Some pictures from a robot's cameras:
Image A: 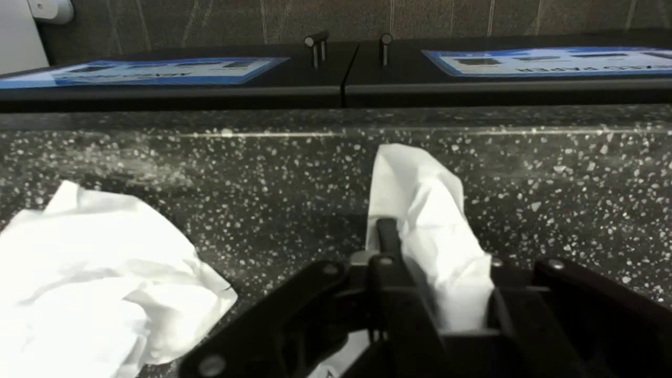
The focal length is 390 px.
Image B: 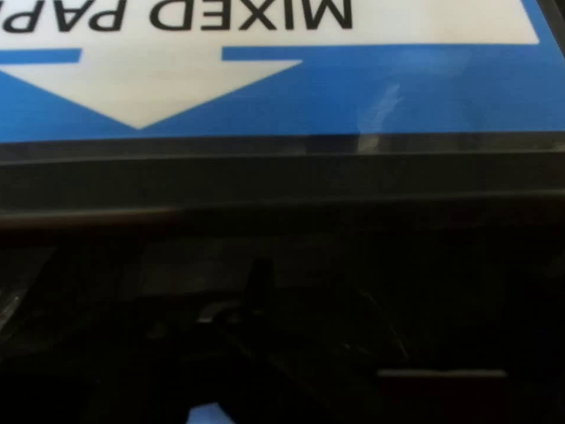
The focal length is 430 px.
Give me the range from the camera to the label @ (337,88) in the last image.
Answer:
The depth is 145 millimeters.
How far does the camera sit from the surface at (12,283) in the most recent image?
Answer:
Roughly 295 millimeters.
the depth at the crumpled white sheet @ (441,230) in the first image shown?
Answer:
Roughly 122 millimeters from the viewpoint.
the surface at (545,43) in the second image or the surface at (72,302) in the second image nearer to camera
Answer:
The surface at (545,43) in the second image is nearer the lens.
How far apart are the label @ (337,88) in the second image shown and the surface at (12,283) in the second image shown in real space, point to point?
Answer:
About 262 millimeters apart.
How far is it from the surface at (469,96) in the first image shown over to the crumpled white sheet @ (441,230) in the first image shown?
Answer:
I get 229 millimeters.
